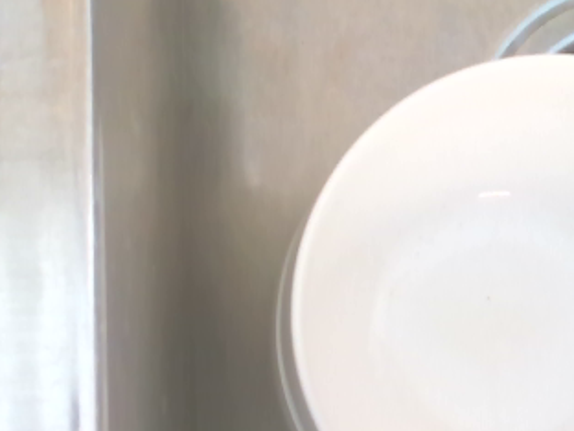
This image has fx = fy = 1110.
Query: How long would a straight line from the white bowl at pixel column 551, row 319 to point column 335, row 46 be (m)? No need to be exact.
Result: 0.13m.
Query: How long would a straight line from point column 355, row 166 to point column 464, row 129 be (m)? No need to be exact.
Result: 0.04m.
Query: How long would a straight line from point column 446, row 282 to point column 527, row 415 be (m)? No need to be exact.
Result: 0.05m.
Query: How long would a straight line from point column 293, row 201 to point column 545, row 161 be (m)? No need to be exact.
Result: 0.10m.
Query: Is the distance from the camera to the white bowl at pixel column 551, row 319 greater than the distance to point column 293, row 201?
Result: No.
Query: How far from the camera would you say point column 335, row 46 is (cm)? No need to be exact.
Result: 42cm.
